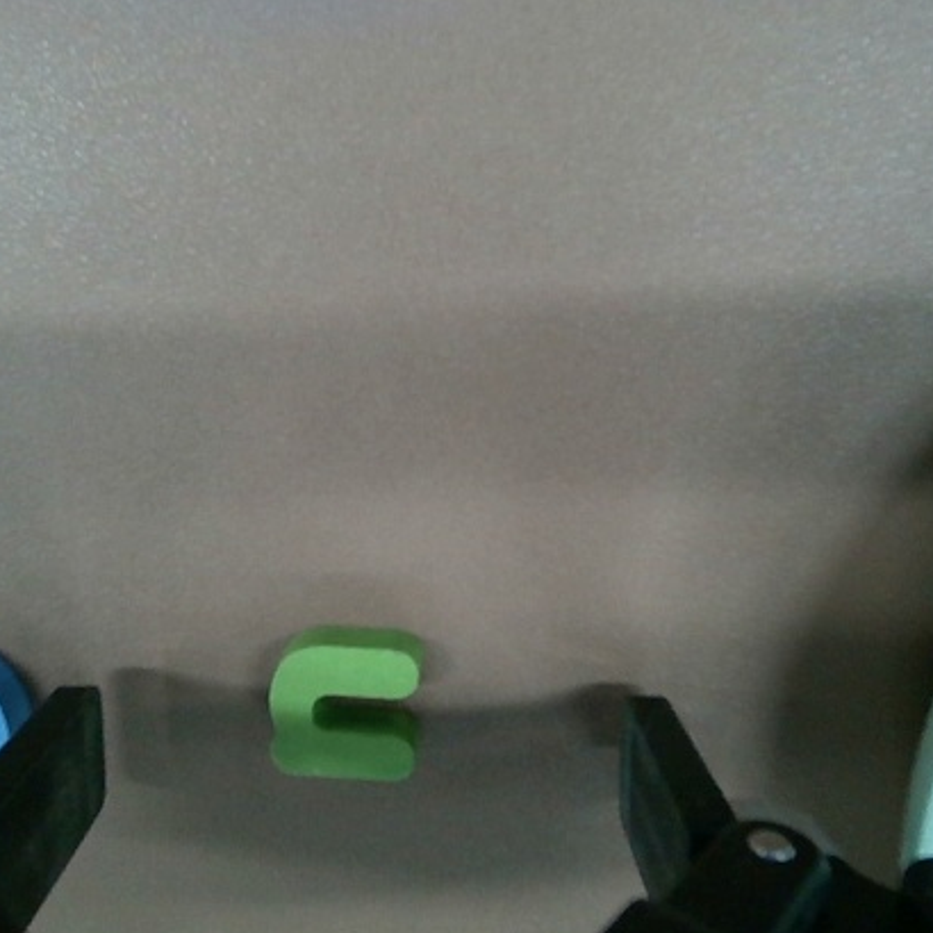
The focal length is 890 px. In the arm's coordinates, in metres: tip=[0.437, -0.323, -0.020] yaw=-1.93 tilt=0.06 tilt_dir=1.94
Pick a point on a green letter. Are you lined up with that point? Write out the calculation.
Green letter: at (347, 706)
Where the gripper would land: (363, 736)
Gap right in the picture ≈ -0.002 m
Gap up in the picture ≈ 0.013 m
Picture right, in the arm's axes = (cos(yaw), sin(yaw)) = (cos(-1.93), sin(-1.93)) = (-0.352, -0.936)
Picture up, in the arm's axes = (-sin(yaw), cos(yaw)) = (0.936, -0.352)
Move = gap right × picture right + gap up × picture up = -0.002 × (-0.352, -0.936) + 0.013 × (0.936, -0.352) = (0.013, -0.003) m
Target = tip + move = (0.437, -0.323) + (0.013, -0.003) = (0.450, -0.326) m
Length of the move = √(0.013² + (-0.003)²) = 0.013 m
Lined up (within 0.02 m)? 0.013 < 0.02, so yes
